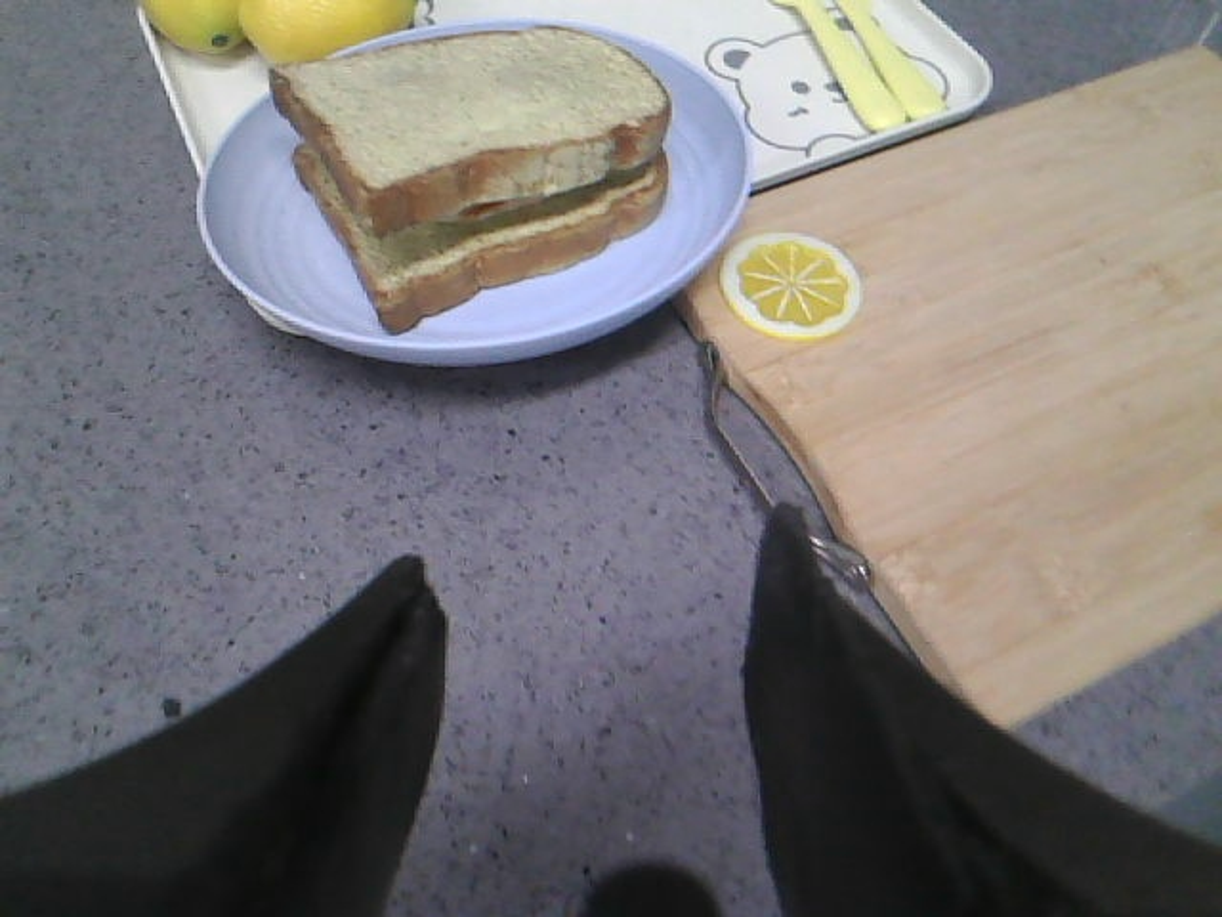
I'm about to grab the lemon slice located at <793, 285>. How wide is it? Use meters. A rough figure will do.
0.06
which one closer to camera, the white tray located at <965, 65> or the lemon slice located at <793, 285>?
lemon slice
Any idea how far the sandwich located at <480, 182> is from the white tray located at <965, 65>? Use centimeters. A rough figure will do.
29
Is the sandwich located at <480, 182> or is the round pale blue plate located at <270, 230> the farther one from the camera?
round pale blue plate
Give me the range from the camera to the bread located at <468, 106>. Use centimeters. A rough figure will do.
36
